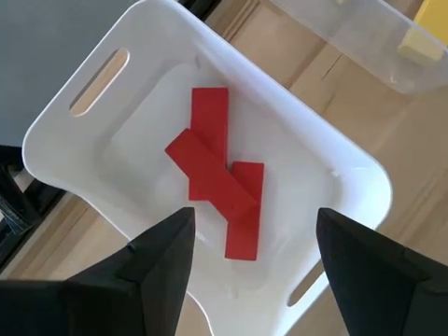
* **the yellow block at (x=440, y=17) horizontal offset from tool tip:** 0.150 m right
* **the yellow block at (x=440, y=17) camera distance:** 0.232 m
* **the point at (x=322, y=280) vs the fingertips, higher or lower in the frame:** lower
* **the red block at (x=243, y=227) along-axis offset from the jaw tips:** 0.112 m
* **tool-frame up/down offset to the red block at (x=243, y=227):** 0.068 m down
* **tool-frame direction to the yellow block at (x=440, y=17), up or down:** up
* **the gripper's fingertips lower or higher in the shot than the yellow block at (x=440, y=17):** lower
